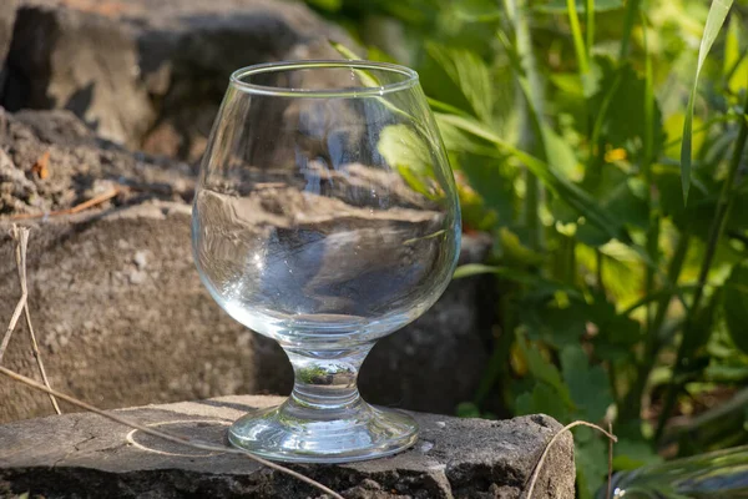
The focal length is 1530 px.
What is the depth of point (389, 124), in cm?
46.2
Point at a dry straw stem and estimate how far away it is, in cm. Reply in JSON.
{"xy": [75, 207], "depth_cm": 59.2}
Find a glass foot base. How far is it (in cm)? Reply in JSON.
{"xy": [323, 433], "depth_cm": 47.8}
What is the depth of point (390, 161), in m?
0.47
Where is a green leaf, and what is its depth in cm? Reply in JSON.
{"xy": [546, 177], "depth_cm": 62.3}
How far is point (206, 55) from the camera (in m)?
0.80
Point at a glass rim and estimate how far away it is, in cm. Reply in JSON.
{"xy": [324, 91], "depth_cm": 45.2}
